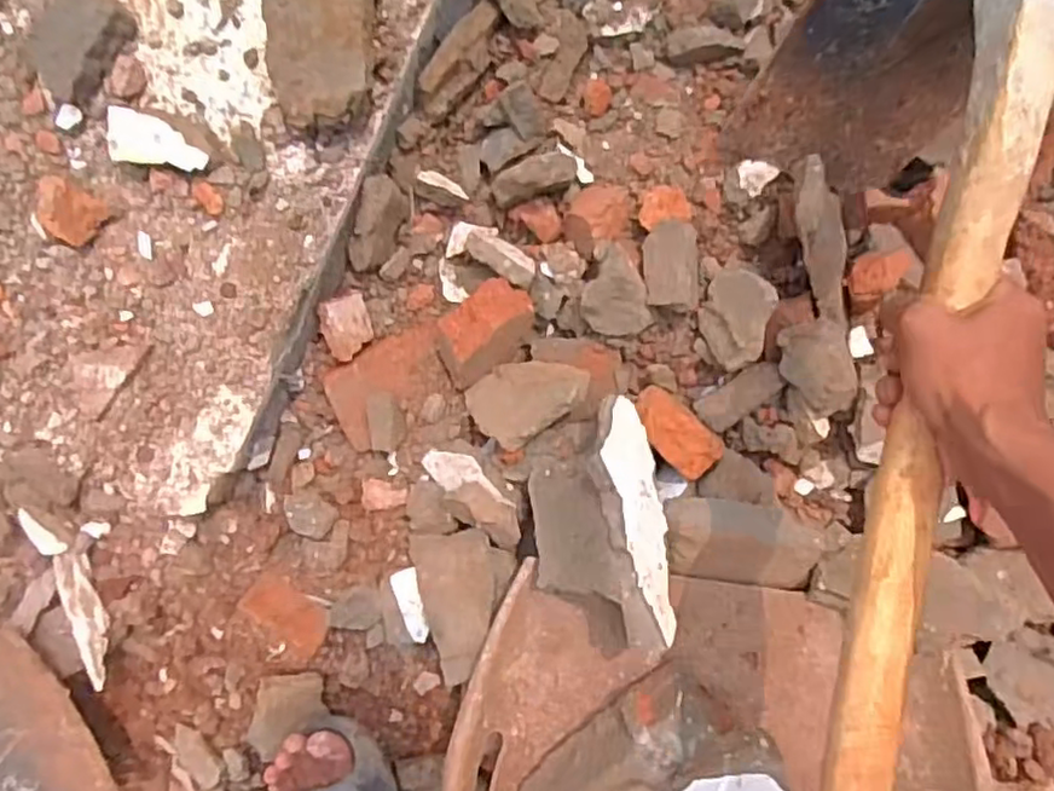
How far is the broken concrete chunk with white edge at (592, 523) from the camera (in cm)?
63.8
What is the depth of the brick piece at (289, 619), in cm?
68.1
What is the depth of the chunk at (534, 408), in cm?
67.5
